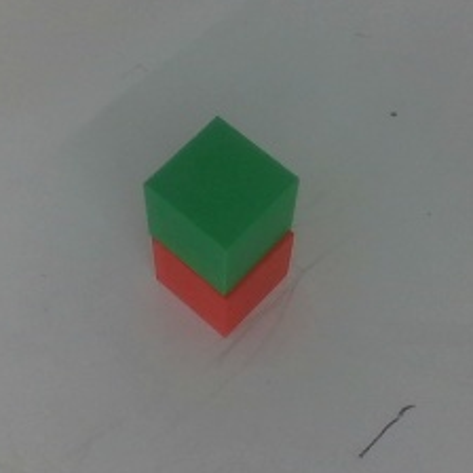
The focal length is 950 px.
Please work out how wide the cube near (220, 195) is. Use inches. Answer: 2.5
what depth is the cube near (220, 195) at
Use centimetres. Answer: 41.4
